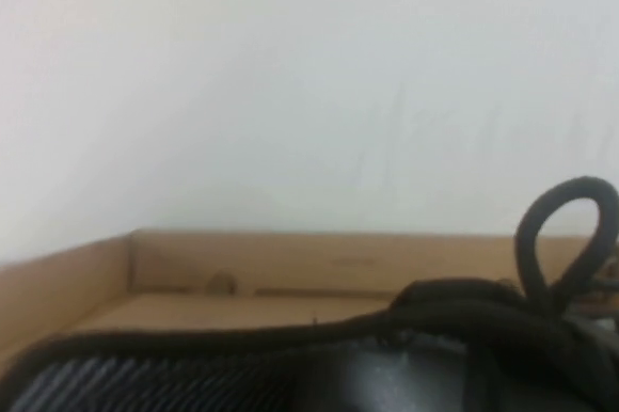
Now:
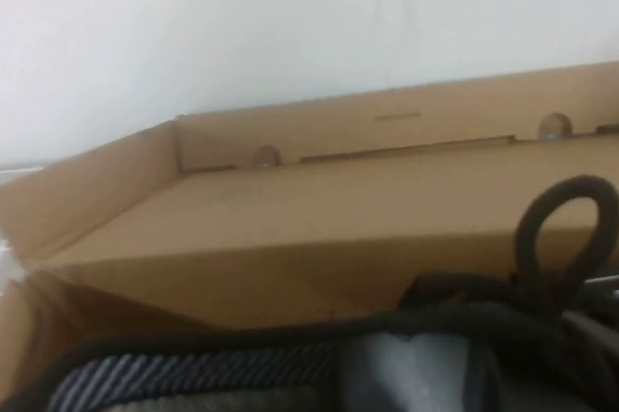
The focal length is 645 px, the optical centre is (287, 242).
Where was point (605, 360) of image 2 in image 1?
on the gripper
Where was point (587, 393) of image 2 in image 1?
on the gripper
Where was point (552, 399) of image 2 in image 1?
on the gripper
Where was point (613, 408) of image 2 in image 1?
on the gripper
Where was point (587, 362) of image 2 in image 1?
on the gripper
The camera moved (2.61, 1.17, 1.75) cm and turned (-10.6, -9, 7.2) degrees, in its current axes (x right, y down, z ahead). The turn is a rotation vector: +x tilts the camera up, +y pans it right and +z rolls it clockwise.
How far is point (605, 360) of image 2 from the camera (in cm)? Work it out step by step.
In image 1: it moves with the camera, so can't triangulate
Estimated depth: about 9.6 cm
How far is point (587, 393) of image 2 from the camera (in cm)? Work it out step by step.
In image 1: it moves with the camera, so can't triangulate
Estimated depth: about 9.1 cm
